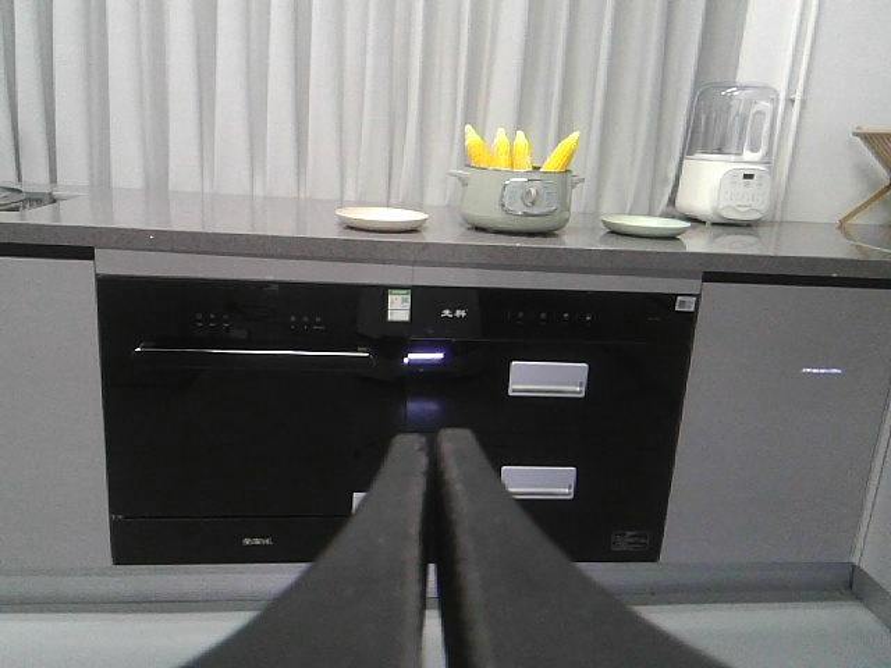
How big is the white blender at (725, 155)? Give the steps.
True size ≈ 35.6 cm
Edge pixels: (722, 221), (730, 83)
Apparent size = √((730 − 722)² + (221 − 83)²) = 138 px
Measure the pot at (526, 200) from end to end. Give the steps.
True size ≈ 22.8 cm
Edge pixels: (461, 198), (570, 203)
Apparent size = √((570 − 461)² + (203 − 198)²) = 109 px
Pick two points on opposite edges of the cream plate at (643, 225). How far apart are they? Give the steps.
True size ≈ 18.1 cm
Edge pixels: (603, 223), (687, 229)
Apparent size = √((687 − 603)² + (229 − 223)²) = 84 px
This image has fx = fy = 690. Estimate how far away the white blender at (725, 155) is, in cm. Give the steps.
Distance = focal length × true size / apparent size = 690 × 35.6 / 138 = 178.0 cm
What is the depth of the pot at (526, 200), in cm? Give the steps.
Distance = focal length × true size / apparent size = 690 × 22.8 / 109 = 144.3 cm
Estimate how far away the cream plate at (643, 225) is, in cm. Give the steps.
Distance = focal length × true size / apparent size = 690 × 18.1 / 84 = 148.7 cm
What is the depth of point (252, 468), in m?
1.399
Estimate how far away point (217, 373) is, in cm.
133.8
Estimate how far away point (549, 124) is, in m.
1.884
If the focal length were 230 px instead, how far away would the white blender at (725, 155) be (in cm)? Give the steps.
Distance = focal length × true size / apparent size = 230 × 35.6 / 138 = 59.3 cm
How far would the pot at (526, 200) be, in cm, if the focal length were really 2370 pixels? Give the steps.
Distance = focal length × true size / apparent size = 2370 × 22.8 / 109 = 495.7 cm
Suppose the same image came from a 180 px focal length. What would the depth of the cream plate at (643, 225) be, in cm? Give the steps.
Distance = focal length × true size / apparent size = 180 × 18.1 / 84 = 38.8 cm
